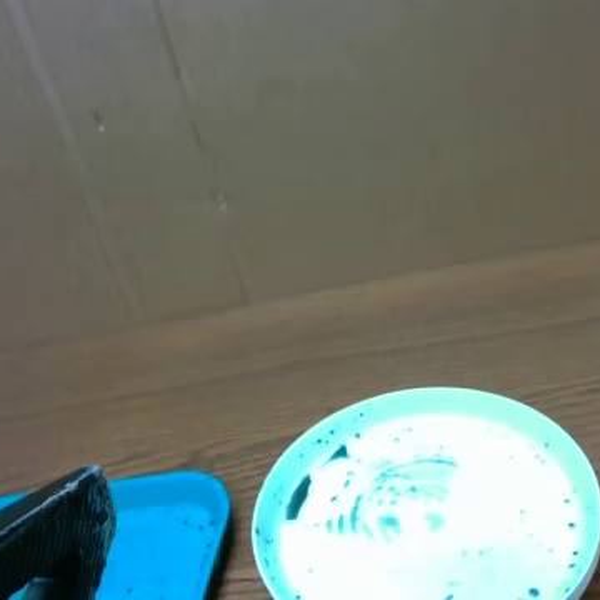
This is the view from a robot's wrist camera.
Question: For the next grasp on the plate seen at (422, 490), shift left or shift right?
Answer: Right.

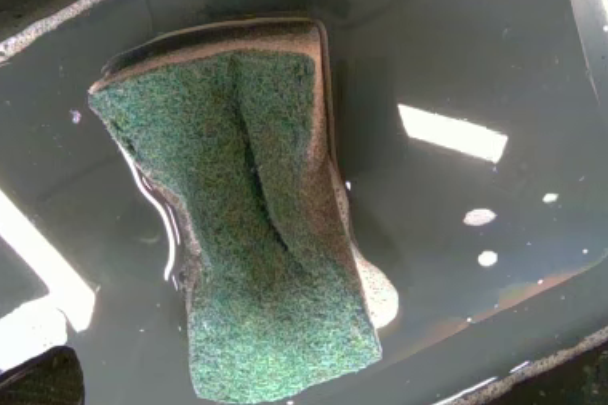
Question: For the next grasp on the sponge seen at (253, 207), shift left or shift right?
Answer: Left.

